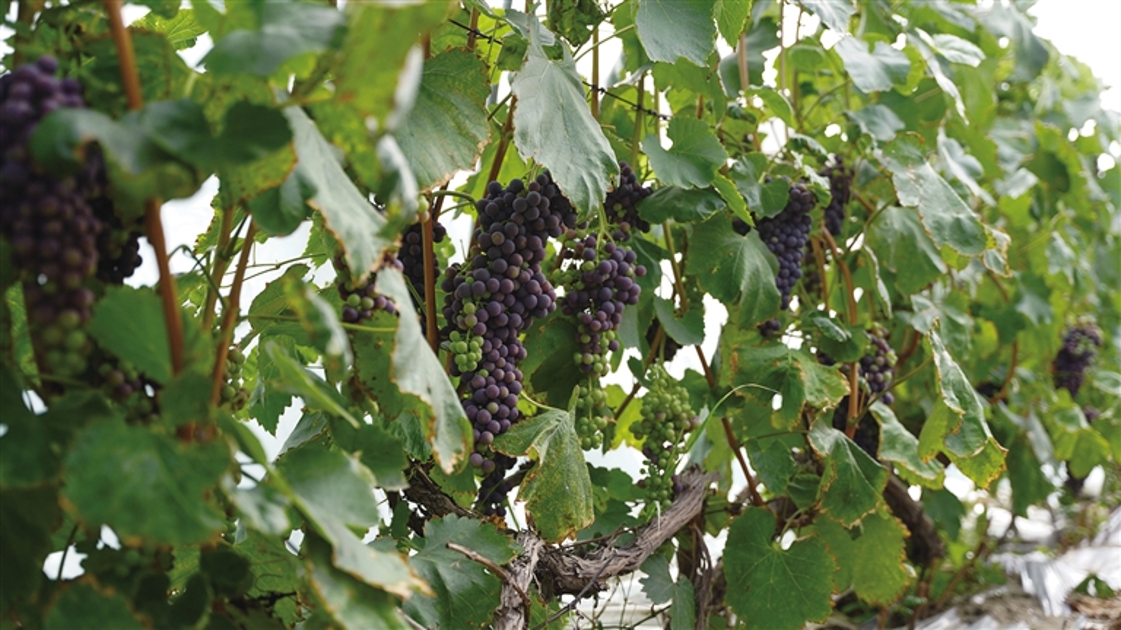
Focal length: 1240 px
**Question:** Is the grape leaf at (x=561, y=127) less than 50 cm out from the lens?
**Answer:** no

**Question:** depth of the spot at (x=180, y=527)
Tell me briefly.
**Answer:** 51.5 cm.

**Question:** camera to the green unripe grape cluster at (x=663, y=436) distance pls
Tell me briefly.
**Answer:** 94.3 cm.

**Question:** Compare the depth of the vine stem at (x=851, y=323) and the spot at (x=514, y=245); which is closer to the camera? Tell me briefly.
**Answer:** The spot at (x=514, y=245) sits closer.

